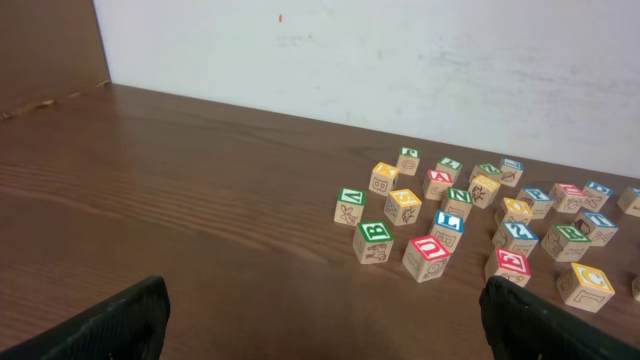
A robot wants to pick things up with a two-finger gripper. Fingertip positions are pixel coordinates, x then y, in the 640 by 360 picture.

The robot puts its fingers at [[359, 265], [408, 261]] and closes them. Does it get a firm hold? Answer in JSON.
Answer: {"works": false, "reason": "blocked"}

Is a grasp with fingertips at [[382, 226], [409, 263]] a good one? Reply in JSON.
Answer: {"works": false, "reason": "slips"}

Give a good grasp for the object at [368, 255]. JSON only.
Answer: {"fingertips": [[347, 235], [382, 268]]}

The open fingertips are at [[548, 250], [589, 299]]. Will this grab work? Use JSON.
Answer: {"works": false, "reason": "finger_hits_object"}

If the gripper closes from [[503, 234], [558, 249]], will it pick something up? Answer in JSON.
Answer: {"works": false, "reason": "finger_hits_object"}

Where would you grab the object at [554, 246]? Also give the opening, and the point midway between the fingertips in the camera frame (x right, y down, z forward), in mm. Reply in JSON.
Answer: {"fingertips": [[533, 240], [592, 260]], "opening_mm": 61, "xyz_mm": [276, 80, 371]}

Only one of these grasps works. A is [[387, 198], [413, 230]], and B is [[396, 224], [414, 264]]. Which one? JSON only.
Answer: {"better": "A", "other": "finger_hits_object"}

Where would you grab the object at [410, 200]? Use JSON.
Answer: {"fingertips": [[380, 196], [419, 234]]}

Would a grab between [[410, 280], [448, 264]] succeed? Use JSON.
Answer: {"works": true}

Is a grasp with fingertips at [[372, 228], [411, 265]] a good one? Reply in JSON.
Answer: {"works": false, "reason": "finger_hits_object"}

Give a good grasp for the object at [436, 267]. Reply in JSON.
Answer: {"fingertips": [[396, 273], [452, 262]]}

